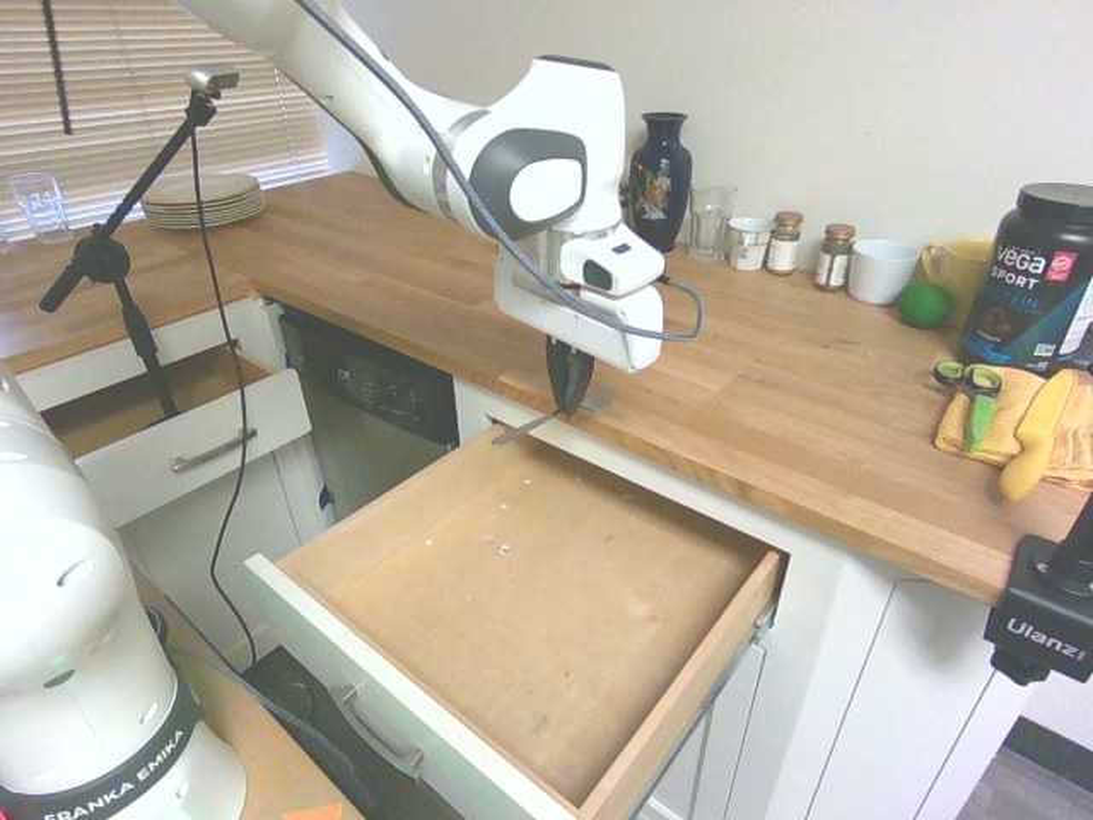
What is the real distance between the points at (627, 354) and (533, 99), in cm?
22.6
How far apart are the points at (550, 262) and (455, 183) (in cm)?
12.8
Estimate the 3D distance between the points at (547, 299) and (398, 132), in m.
0.204
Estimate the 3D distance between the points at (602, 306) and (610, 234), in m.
0.064
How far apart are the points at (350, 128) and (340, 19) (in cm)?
8.0
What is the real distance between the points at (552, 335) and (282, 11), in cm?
38.4
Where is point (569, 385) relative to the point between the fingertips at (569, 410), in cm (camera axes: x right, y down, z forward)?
-0.1, -2.7, -3.5
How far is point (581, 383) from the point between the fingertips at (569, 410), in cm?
4.7
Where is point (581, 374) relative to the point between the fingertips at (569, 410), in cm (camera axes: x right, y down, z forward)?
1.1, -3.7, -4.6
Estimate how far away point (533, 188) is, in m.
0.498
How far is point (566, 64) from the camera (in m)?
0.509
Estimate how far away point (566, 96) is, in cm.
50.9
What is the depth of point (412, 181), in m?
0.540
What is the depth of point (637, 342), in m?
0.590
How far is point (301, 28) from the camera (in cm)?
38.1
